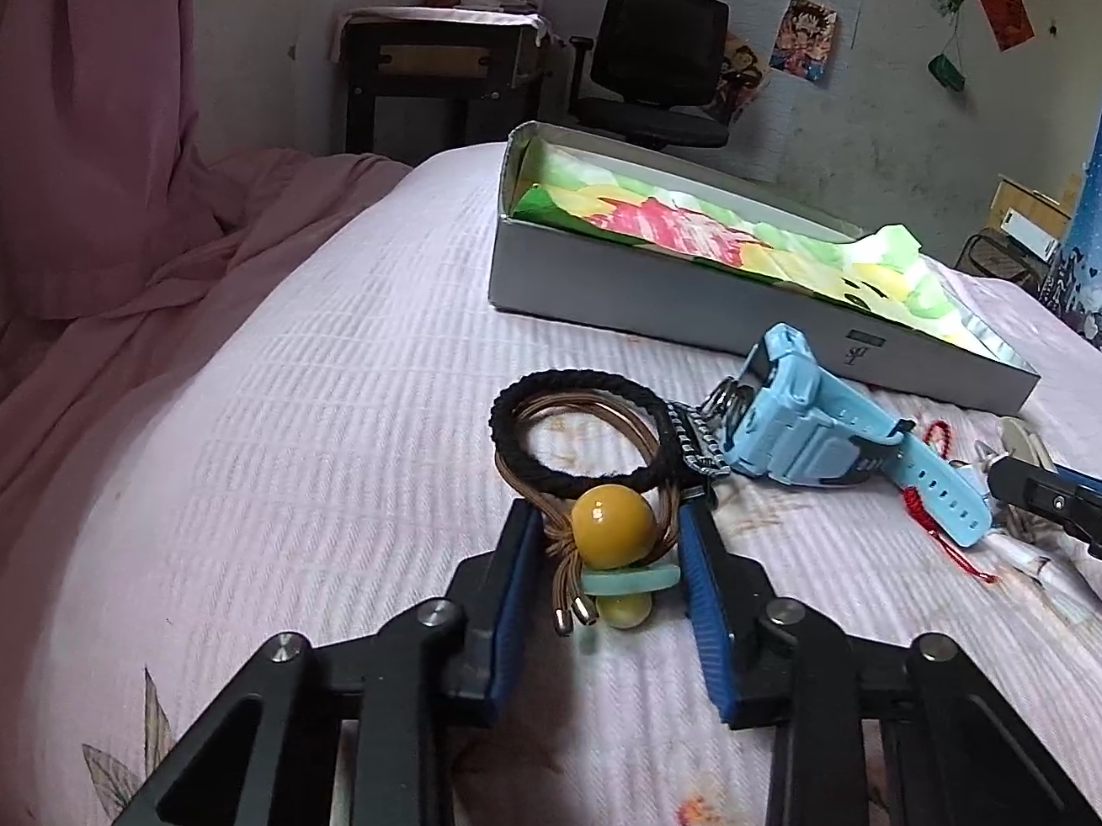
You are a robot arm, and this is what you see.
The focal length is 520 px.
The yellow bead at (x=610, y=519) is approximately 1.6 cm in width.
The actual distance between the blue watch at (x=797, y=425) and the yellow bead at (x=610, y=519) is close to 6.5 cm.
